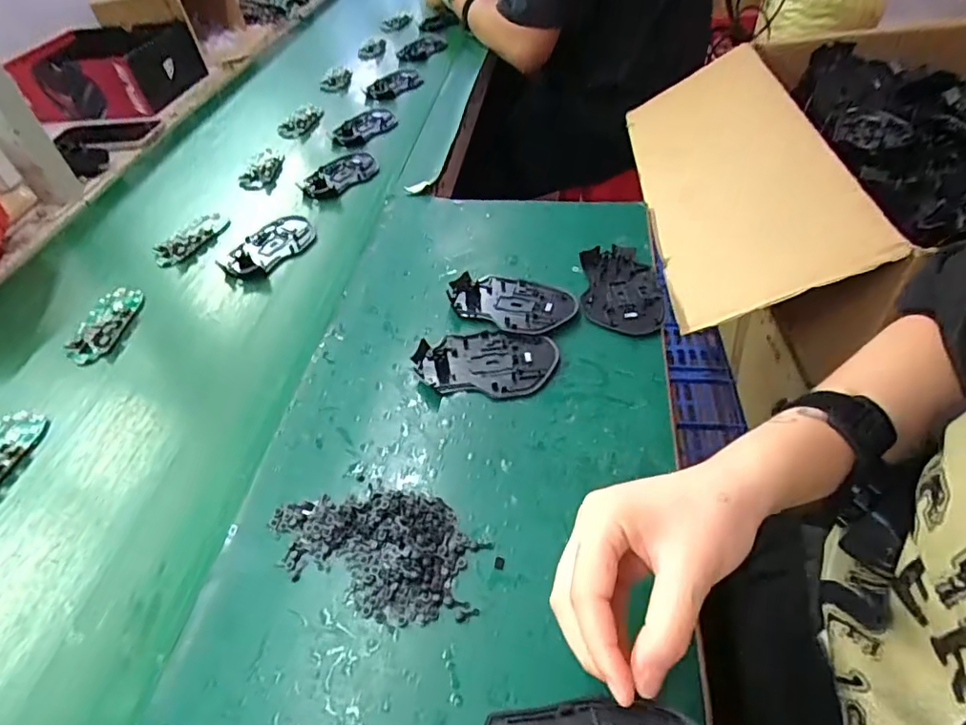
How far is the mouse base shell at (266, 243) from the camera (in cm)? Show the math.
Edges: (226, 274), (310, 223)
Real span ≈ 10.9 cm
Span in the image = √((310 - 226)² + (274 - 223)²) = 98 px
Focal length ≈ 560 px
Depth = focal length × real span / span in the image = 560 × 10.9 / 98 = 62.3 cm
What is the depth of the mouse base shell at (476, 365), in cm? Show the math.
Edges: (411, 357), (556, 370)
Real span ≈ 12.2 cm
Span in the image = √((556 - 411)² + (370 - 357)²) = 146 px
Depth = focal length × real span / span in the image = 560 × 12.2 / 146 = 46.8 cm
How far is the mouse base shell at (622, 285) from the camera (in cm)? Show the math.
Edges: (623, 246), (623, 334)
Real span ≈ 8.3 cm
Span in the image = 334 - 246 = 88 px
Depth = focal length × real span / span in the image = 560 × 8.3 / 88 = 52.8 cm
